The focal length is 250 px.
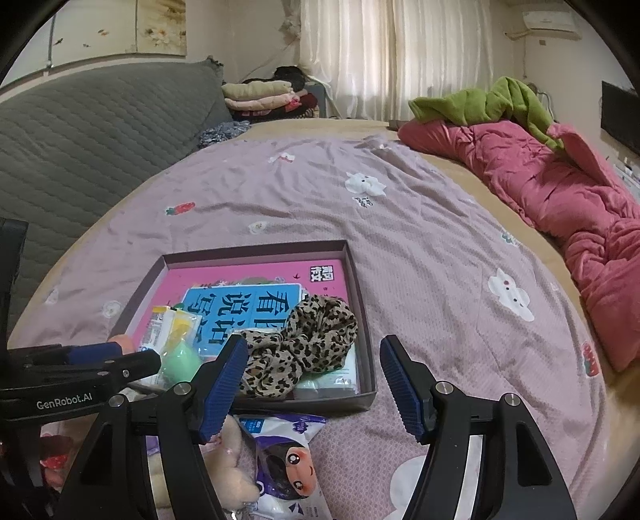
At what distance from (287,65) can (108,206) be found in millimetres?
2432

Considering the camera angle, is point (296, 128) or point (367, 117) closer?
point (296, 128)

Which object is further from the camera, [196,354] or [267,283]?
[267,283]

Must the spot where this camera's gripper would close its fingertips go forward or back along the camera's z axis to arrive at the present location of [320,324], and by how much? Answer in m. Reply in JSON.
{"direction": "forward", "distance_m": 0.078}

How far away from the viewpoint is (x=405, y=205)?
0.462 meters

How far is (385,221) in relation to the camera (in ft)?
1.360

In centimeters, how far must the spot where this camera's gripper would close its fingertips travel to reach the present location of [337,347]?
6.1

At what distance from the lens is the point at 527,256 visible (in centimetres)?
33.7

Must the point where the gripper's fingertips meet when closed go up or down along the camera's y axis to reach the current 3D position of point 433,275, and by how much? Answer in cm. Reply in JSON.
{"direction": "up", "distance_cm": 3.5}

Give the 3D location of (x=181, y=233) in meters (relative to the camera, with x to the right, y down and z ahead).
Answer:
(-0.268, -0.082, 0.437)

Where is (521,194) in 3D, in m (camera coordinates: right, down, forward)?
(0.573, -0.223, 0.485)

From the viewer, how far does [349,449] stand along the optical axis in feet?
0.550

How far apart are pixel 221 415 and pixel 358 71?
9.413 ft

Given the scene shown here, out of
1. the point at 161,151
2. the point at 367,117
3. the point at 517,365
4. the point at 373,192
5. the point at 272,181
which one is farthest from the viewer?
the point at 367,117

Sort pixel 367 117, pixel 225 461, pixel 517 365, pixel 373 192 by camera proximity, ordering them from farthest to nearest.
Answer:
pixel 367 117 > pixel 373 192 > pixel 517 365 > pixel 225 461

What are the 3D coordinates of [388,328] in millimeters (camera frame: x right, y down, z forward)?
(79, 59, 258)

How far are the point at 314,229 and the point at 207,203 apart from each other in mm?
278

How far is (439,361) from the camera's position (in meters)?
0.229

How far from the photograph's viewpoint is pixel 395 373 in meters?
0.095

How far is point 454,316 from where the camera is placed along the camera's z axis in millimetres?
264

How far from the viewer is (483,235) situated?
38.6 centimetres

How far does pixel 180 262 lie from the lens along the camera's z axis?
36.1cm

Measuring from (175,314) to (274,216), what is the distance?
26.0 cm

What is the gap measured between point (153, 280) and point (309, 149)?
652mm

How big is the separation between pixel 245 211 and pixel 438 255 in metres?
0.363

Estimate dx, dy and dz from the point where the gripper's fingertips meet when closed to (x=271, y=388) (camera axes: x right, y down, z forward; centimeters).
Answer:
(-3.3, 4.5, 3.3)

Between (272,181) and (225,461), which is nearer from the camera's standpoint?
(225,461)
